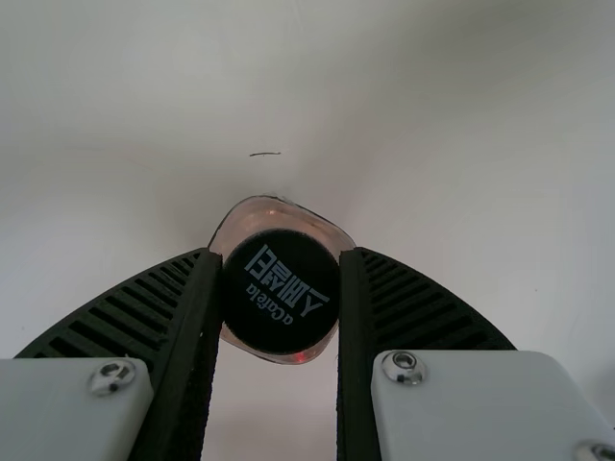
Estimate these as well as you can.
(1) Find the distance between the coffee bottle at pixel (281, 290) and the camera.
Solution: 11.8 cm
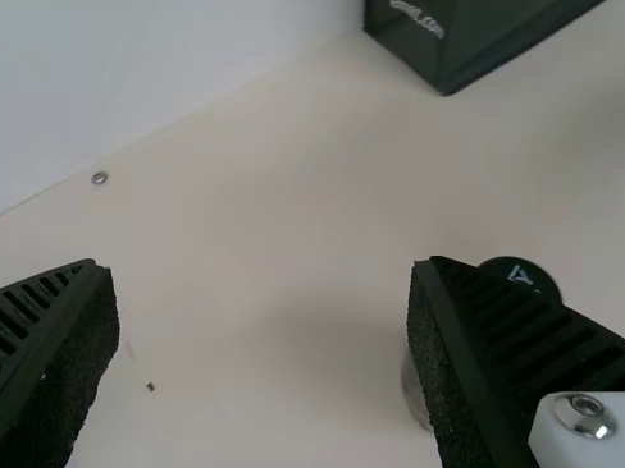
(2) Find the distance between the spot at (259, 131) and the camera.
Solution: 47.5 cm
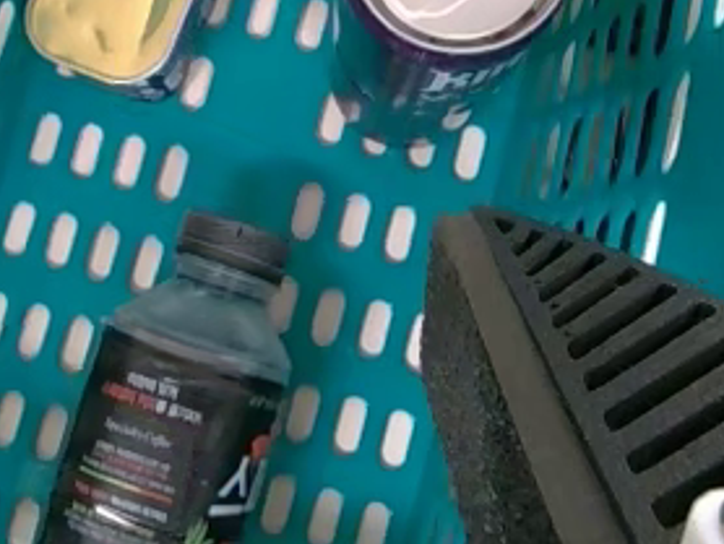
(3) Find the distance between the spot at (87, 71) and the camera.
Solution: 34.5 cm
